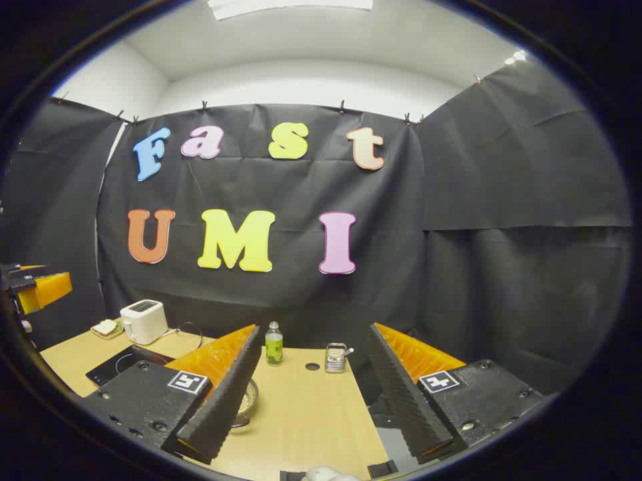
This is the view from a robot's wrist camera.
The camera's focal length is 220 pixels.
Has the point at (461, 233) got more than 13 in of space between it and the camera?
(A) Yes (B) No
(A) Yes
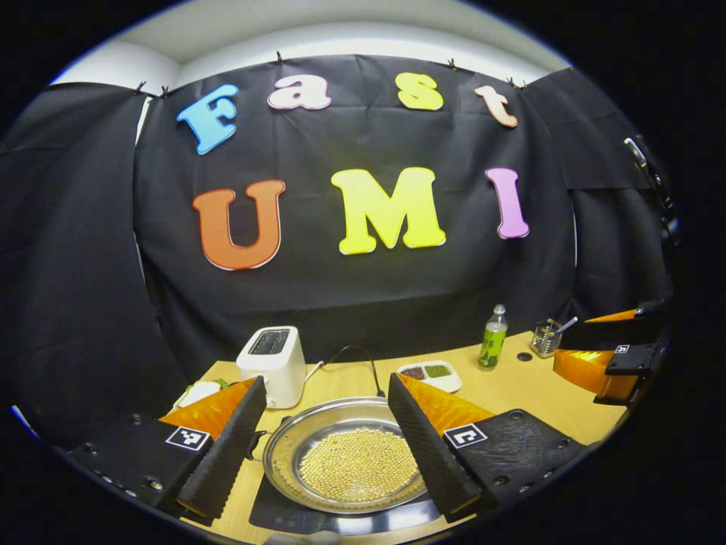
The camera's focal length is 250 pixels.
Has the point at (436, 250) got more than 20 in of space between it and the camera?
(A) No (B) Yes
(B) Yes
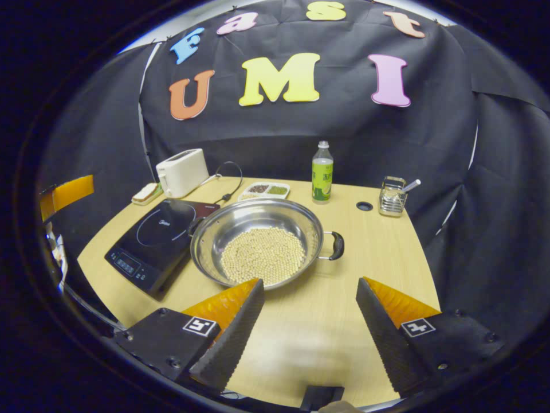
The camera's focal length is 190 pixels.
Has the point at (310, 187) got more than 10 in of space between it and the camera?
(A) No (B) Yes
(B) Yes
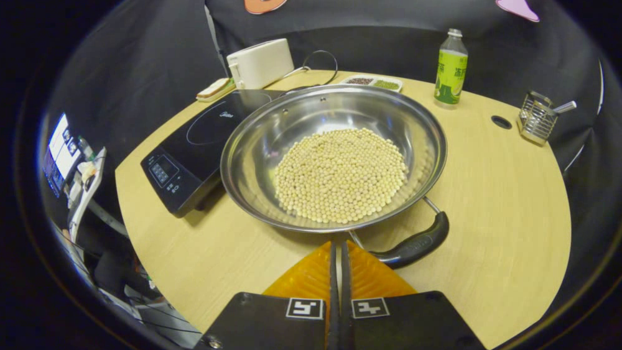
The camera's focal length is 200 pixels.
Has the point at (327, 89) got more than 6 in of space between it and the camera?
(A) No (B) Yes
(B) Yes
